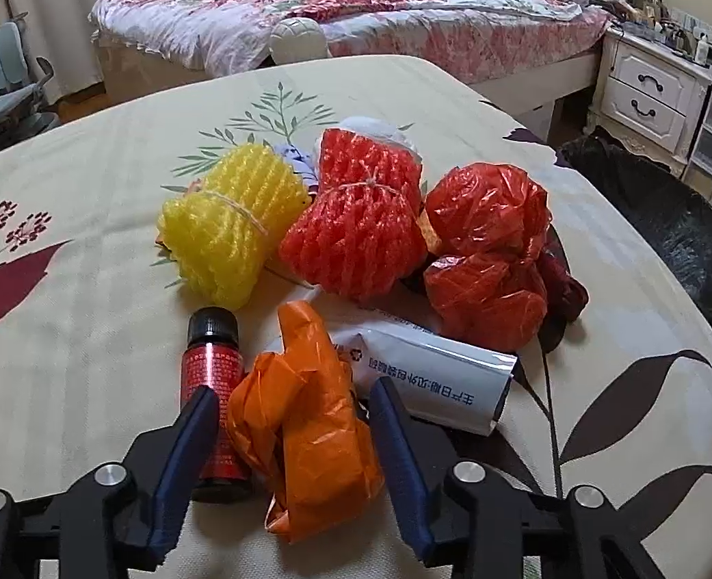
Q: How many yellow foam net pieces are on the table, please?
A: There is one yellow foam net piece on the table.
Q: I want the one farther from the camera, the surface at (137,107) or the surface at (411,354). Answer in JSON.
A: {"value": "surface at (137,107)"}
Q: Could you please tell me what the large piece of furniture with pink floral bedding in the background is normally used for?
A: It is normally used for sleeping or resting.
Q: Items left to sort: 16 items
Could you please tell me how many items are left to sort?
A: 16 items
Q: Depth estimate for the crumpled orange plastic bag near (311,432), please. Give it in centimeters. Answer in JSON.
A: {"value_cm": 10.8}
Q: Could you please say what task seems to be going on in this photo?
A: A gripper seems to be picking up or putting down a crumpled orange plastic item among other things on a table.
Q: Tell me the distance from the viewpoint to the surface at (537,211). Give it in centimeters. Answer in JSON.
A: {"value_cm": 15.0}
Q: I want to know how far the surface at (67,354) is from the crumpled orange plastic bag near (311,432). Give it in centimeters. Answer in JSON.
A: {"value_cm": 12.8}
